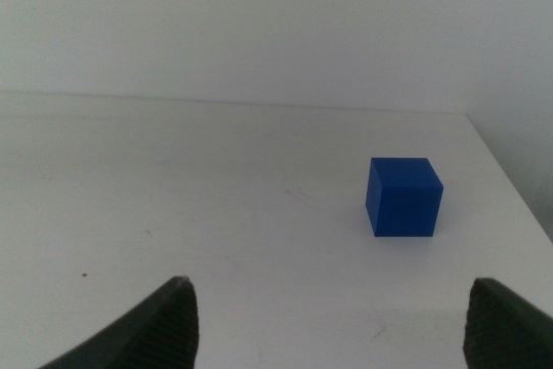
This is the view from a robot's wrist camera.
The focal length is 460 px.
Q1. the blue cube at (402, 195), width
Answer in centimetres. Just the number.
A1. 6.6

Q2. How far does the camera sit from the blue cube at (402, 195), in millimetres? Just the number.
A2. 380

